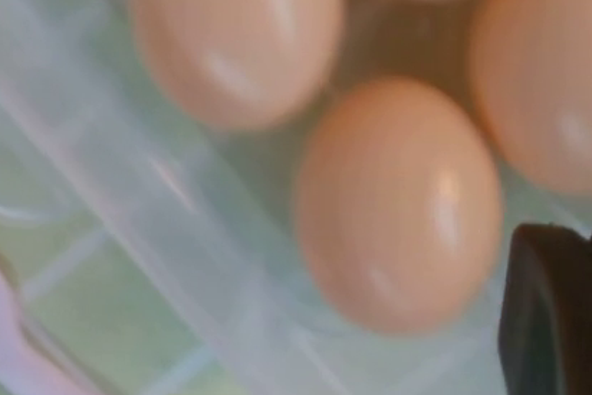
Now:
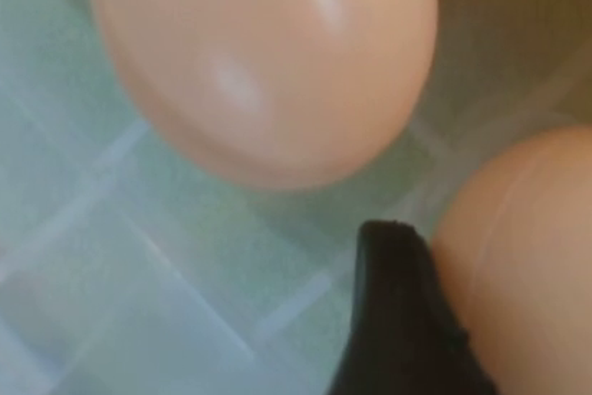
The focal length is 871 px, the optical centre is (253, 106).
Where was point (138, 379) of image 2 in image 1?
out of view
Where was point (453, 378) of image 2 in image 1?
on the gripper
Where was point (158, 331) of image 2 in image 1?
out of view
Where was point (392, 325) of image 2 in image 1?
on the gripper
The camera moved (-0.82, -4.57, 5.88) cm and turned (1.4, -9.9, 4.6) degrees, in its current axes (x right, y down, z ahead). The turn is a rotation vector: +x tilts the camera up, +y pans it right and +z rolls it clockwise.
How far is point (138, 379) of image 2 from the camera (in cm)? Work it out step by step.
Match in image 1: out of view, so can't triangulate
Depth by eye ≈ 17.1 cm
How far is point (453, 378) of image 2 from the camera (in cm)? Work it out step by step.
Match in image 1: it moves with the camera, so can't triangulate
Depth by eye ≈ 7.4 cm
